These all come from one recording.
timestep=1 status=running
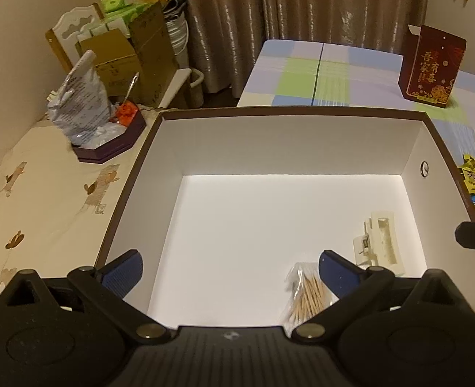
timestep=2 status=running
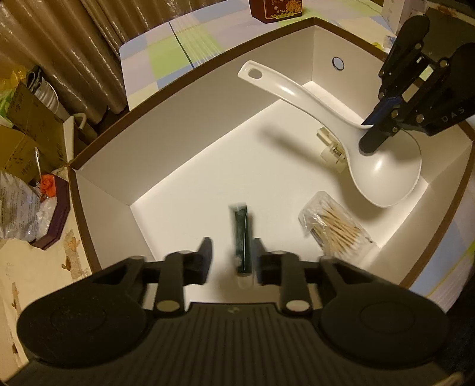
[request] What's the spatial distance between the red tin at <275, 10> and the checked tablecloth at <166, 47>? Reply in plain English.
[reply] ~27 cm
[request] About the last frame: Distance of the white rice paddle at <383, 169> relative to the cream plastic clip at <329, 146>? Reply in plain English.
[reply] My estimate is 9 cm.
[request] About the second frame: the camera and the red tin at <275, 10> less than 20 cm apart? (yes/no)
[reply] no
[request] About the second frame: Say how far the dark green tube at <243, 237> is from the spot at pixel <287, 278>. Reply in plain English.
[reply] They're about 16 cm apart.
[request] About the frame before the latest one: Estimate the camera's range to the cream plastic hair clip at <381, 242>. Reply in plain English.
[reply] About 28 cm from the camera.
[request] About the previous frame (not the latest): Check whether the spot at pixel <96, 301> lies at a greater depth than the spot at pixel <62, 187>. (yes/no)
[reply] no
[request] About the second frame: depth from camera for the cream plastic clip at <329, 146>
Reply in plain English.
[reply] Looks like 26 cm.
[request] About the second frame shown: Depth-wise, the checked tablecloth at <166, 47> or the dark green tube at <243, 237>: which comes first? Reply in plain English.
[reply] The dark green tube, it seems.
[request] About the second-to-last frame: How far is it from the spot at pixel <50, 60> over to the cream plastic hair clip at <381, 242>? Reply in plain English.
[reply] Best guess: 171 cm.
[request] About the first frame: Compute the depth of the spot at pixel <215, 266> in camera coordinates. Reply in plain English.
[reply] It's about 32 cm away.
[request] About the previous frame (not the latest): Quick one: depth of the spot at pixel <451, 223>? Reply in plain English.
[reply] The camera is 22 cm from the spot at pixel <451, 223>.
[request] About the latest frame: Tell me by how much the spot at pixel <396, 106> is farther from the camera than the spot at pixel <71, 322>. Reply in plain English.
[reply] The gap is 9 cm.
